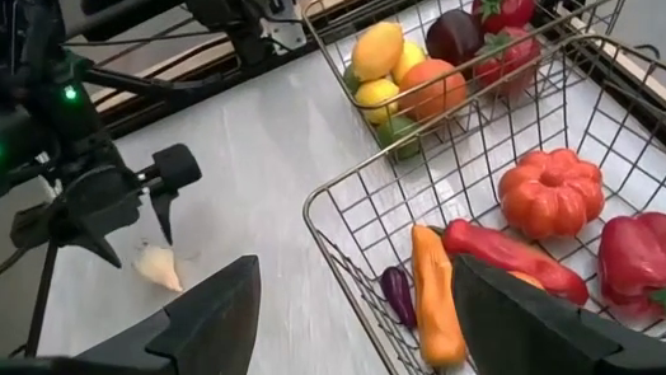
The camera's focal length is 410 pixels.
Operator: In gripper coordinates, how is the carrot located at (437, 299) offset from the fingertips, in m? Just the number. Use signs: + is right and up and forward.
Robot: (0.088, -0.137, 0.194)
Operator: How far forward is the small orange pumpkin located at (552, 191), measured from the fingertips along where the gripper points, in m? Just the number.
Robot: 0.225
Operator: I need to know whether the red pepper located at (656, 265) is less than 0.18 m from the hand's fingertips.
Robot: Nope.
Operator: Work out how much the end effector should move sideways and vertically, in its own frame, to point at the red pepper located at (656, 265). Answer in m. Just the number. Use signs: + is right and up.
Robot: (0.228, -0.086)
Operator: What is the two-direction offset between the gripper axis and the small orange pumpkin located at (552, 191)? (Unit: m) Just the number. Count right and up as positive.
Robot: (0.183, -0.053)
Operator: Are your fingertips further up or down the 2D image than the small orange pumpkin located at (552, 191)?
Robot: Down.
